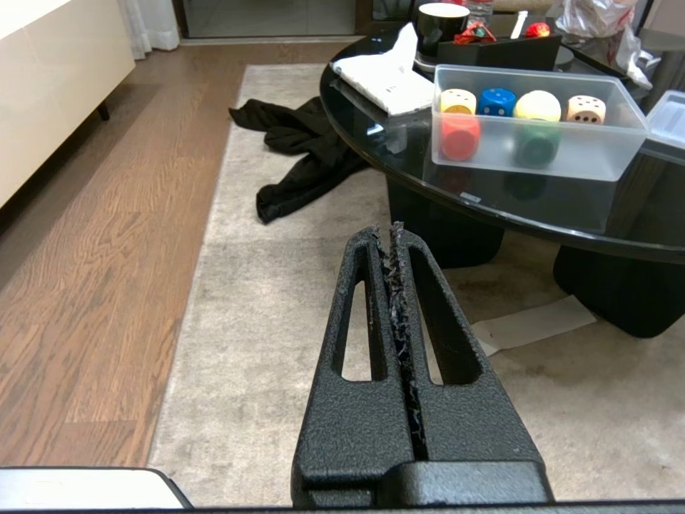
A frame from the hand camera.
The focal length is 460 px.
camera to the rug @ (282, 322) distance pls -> 0.954 metres
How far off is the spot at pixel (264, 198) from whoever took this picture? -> 1.195 metres
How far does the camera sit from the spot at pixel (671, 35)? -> 1.051 metres
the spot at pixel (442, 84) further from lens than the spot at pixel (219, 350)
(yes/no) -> no
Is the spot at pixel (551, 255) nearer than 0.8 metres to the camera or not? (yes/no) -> no
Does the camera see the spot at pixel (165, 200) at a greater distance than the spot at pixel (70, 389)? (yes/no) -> yes
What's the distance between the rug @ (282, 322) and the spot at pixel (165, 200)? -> 0.564 metres
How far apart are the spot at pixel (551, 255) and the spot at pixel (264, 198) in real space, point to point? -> 0.708 metres
